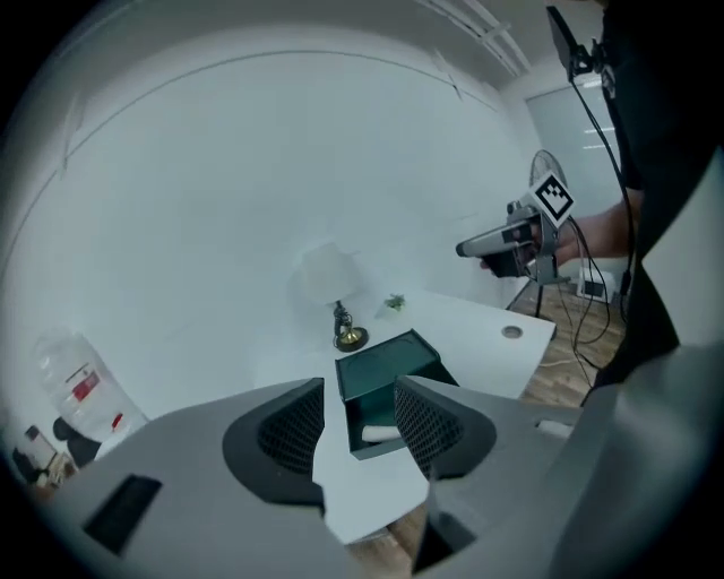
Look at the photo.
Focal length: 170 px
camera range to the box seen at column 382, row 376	397 millimetres.
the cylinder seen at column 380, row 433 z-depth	305 millimetres.
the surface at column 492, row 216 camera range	1111 millimetres.
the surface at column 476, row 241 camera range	218 millimetres.
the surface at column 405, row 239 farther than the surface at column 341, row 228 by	136 millimetres.
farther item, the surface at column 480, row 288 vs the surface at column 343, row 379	The surface at column 480, row 288.
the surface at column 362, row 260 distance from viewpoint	728 millimetres.
